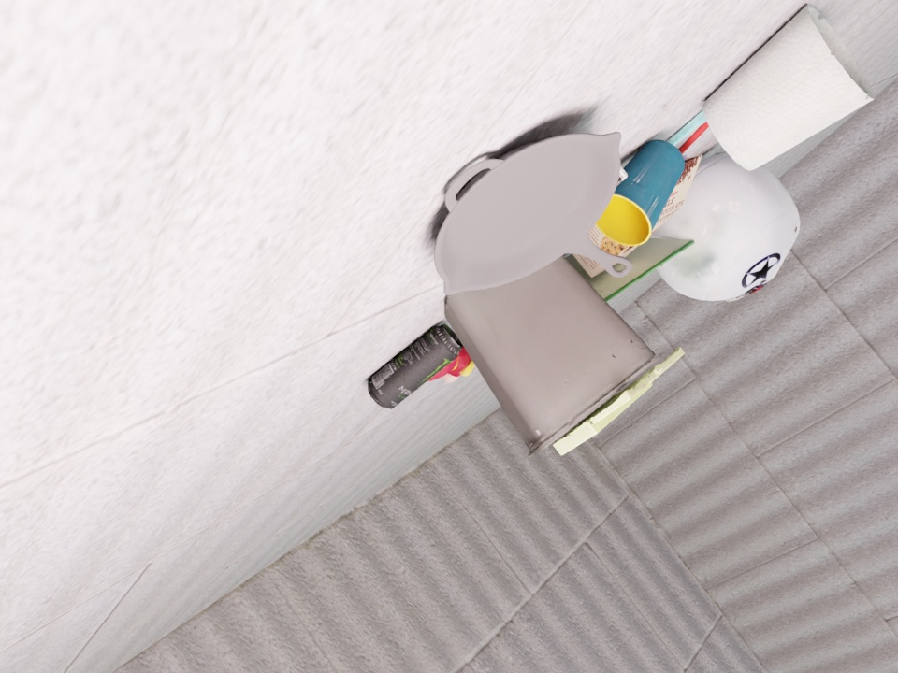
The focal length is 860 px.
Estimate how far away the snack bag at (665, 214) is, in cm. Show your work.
Opposite edges: (578, 264), (703, 155)
Physical size ≈ 23.4 cm
Apparent size = √((703 − 578)² + (264 − 155)²) = 166 px
Distance from the camera = focal length × physical size / apparent size = 860 × 23.4 / 166 = 121.2 cm
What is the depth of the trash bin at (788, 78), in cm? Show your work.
Opposite edges: (714, 137), (835, 55)
Physical size ≈ 17.6 cm
Apparent size = √((835 − 714)² + (137 − 55)²) = 146 px
Distance from the camera = focal length × physical size / apparent size = 860 × 17.6 / 146 = 103.7 cm
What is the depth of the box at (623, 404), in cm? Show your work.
Opposite edges: (556, 452), (684, 354)
Physical size ≈ 20.5 cm
Apparent size = √((684 − 556)² + (452 − 354)²) = 161 px
Distance from the camera = focal length × physical size / apparent size = 860 × 20.5 / 161 = 109.5 cm
